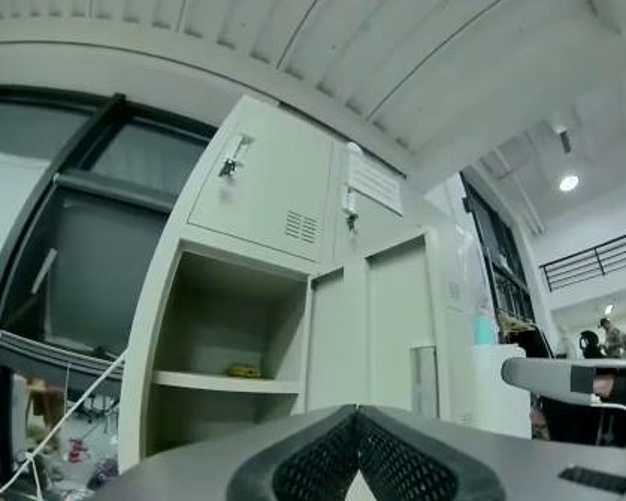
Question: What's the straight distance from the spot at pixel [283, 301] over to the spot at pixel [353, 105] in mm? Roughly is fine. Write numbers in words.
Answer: One thousand six hundred seventeen millimetres

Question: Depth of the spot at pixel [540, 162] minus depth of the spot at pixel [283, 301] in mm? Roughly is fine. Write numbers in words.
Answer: Two thousand eight hundred fifty millimetres

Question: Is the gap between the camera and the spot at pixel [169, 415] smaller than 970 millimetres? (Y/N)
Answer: Y

